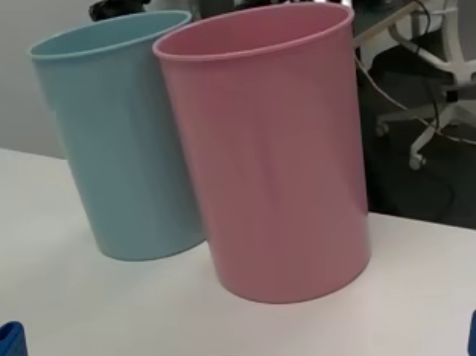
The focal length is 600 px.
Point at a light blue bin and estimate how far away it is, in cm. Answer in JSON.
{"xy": [110, 104], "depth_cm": 53.8}
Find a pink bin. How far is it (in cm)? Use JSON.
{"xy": [269, 127], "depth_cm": 43.9}
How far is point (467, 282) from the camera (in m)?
0.491
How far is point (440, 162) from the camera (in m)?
2.535
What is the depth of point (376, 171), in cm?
256.0
